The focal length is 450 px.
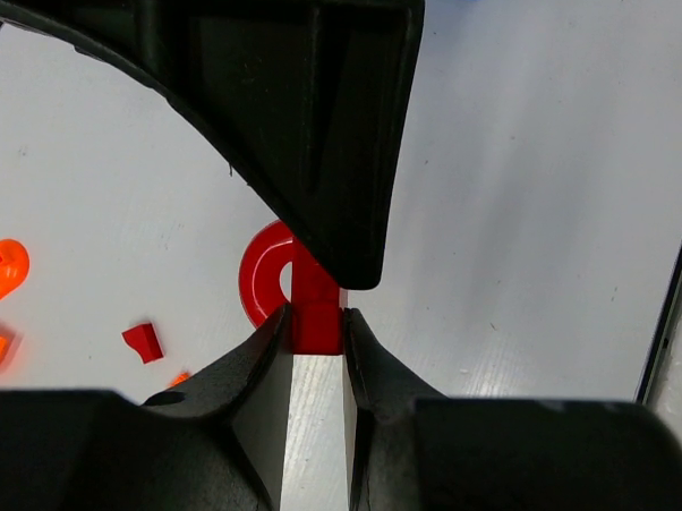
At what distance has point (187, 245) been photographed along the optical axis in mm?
375

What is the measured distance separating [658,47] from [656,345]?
8.77 inches

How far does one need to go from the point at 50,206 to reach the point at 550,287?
16.96 inches

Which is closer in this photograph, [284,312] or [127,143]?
[284,312]

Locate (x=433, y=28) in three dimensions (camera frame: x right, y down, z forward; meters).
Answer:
(0.075, -0.183, 0.360)

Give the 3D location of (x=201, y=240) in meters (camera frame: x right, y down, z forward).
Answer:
(-0.118, -0.012, 0.373)

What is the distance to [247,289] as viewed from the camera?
0.156 metres

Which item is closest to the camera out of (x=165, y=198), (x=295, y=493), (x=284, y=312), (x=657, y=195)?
(x=295, y=493)

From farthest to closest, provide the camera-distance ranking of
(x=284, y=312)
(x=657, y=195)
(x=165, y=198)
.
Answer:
(x=165, y=198) > (x=657, y=195) > (x=284, y=312)

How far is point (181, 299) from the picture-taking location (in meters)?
0.372

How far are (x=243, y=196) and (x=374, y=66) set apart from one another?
0.274 m

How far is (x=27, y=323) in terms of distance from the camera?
15.37 inches

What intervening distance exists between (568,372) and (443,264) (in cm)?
12.1

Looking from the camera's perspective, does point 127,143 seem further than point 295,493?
Yes

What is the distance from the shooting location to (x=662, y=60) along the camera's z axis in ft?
1.098

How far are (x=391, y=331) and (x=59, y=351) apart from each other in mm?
292

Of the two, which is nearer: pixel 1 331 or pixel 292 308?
pixel 292 308

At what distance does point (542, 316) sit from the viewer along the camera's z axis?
0.333 metres

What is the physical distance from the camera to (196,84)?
113mm

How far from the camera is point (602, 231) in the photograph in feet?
1.087

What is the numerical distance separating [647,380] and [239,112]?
0.346 m

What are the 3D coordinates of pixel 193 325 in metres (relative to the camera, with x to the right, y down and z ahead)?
(-0.124, 0.059, 0.369)

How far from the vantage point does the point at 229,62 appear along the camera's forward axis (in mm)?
111
